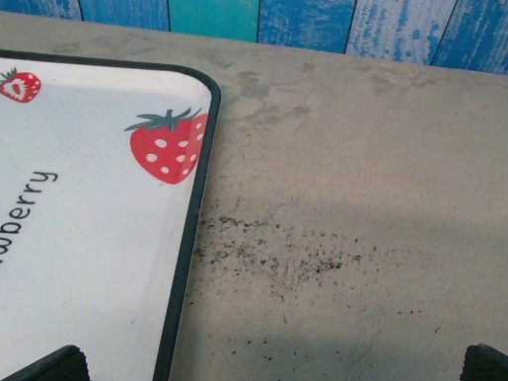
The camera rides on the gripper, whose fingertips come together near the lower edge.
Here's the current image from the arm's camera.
Q1. relative position of the strawberry tray at (x=84, y=153) wrt fingertips in gripper coords
A1. 12.8 cm left; 0.2 cm up; 18.1 cm forward

